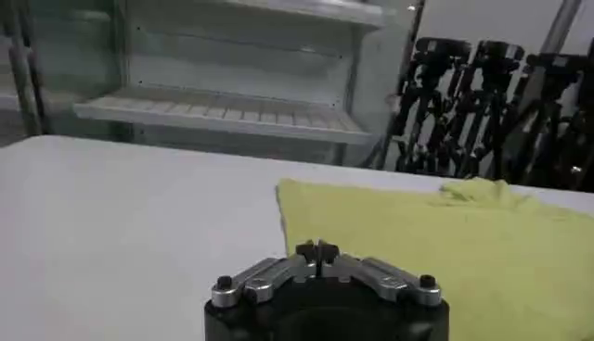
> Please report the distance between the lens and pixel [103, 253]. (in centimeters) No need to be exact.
27
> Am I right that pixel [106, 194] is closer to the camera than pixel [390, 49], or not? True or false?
True
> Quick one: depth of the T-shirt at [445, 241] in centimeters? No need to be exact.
36
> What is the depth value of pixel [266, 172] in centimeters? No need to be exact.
48
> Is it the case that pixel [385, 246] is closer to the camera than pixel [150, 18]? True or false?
True
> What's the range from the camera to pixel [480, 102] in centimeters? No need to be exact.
119
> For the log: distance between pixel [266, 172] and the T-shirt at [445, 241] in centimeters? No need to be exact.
26
